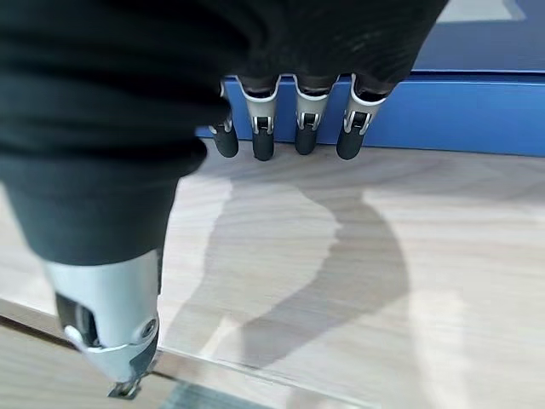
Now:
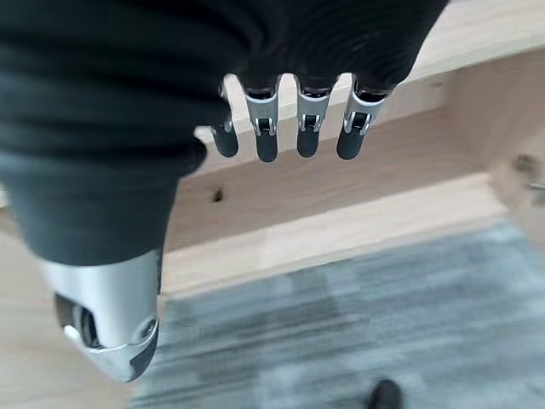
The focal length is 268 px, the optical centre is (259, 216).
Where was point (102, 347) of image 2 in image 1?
on the gripper
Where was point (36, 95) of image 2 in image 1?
on the gripper
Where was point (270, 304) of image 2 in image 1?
out of view
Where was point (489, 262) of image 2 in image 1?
out of view
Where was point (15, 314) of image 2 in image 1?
out of view
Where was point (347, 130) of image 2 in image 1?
on the gripper
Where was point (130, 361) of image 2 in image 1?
on the gripper
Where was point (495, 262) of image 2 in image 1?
out of view
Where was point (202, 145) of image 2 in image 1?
on the gripper
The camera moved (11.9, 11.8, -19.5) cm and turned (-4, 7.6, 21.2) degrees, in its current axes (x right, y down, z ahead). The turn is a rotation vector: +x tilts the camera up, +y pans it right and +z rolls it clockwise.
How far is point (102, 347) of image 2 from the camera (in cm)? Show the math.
Same point in image 1: it moves with the camera, so can't triangulate
Depth by eye ~ 9.3 cm
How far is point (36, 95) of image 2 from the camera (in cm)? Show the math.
Same point in image 1: it moves with the camera, so can't triangulate
Depth by eye ~ 4.7 cm
